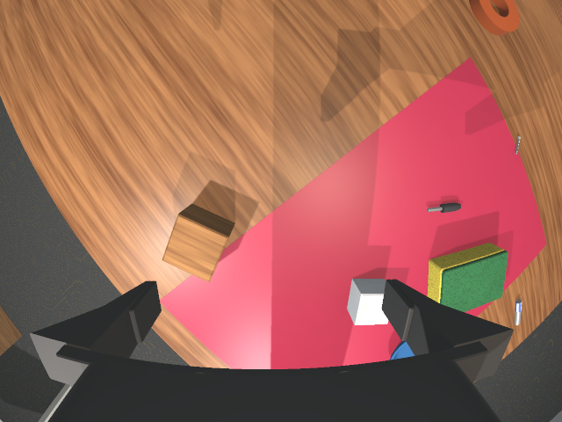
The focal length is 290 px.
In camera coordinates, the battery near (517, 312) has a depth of 31 centimetres.
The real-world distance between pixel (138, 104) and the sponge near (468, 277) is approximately 38 centimetres.
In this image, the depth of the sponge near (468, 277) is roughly 26 centimetres.
